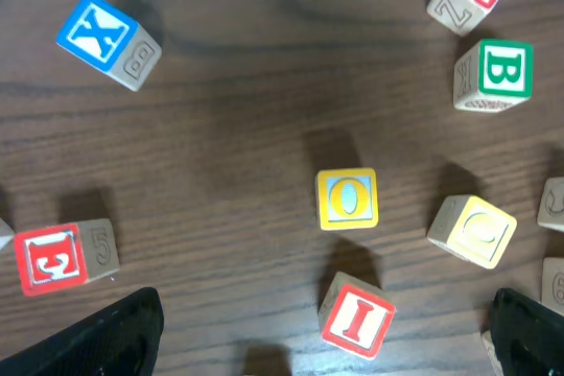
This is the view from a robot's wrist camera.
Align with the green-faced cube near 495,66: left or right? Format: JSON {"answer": "right"}
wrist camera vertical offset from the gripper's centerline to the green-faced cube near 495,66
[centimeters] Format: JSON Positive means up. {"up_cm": 5.2}
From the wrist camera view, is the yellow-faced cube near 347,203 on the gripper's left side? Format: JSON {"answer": false}
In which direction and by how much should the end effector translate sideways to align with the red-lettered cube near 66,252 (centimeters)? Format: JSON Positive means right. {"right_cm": -12.2}
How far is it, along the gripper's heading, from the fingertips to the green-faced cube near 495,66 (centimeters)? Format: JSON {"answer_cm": 11.9}
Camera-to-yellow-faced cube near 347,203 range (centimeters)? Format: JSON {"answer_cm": 17.0}
